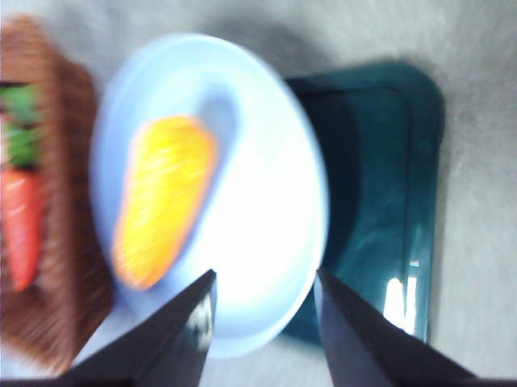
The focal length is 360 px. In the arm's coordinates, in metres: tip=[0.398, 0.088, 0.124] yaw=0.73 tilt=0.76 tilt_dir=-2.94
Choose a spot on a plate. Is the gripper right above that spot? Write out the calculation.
Plate: at (259, 233)
Where the gripper would land: (371, 248)
Gap right in the image ≈ -0.071 m
Gap up in the image ≈ 0.002 m
Image right, in the arm's axes = (cos(yaw), sin(yaw)) = (cos(0.73), sin(0.73)) = (0.745, 0.667)
Image up, in the arm's axes = (-sin(yaw), cos(yaw)) = (-0.667, 0.745)
Move = gap right × image right + gap up × image up = -0.071 × (0.745, 0.667) + 0.002 × (-0.667, 0.745) = (-0.054, -0.046) m
New position = tip + move = (0.398, 0.088) + (-0.054, -0.046) = (0.344, 0.042) m
Length of the move = √((-0.054)² + (-0.046)²) = 0.071 m
Lined up (within 0.02 m)? 0.071 ≥ 0.02, so no
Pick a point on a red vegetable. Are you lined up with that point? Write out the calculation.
Red vegetable: at (22, 203)
Where the gripper would land: (371, 248)
Gap right in the image ≈ -0.319 m
Gap up in the image ≈ 0.011 m
Image right, in the arm's axes = (cos(yaw), sin(yaw)) = (cos(0.73), sin(0.73)) = (0.745, 0.667)
Image up, in the arm's axes = (-sin(yaw), cos(yaw)) = (-0.667, 0.745)
Move = gap right × image right + gap up × image up = -0.319 × (0.745, 0.667) + 0.011 × (-0.667, 0.745) = (-0.245, -0.205) m
New position = tip + move = (0.398, 0.088) + (-0.245, -0.205) = (0.153, -0.117) m
Length of the move = √((-0.245)² + (-0.205)²) = 0.319 m
Lined up (within 0.02 m)? 0.319 ≥ 0.02, so no
